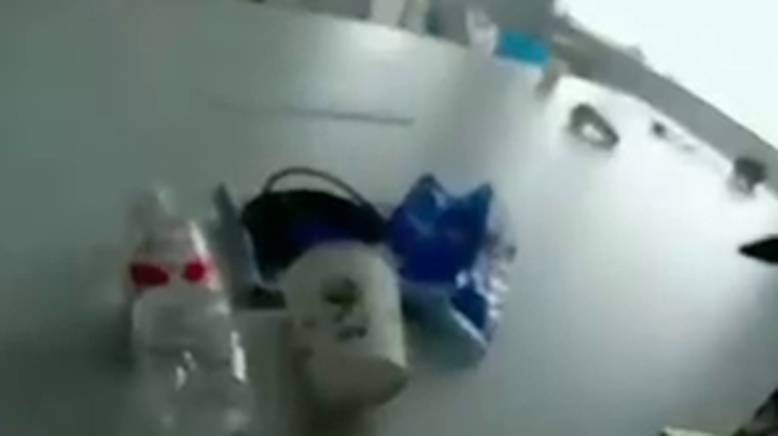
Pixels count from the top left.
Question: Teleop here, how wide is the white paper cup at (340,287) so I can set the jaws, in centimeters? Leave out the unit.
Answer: 6.0

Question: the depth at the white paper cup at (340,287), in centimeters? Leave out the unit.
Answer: 31.2

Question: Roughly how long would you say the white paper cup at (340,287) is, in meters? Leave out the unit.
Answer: 0.093

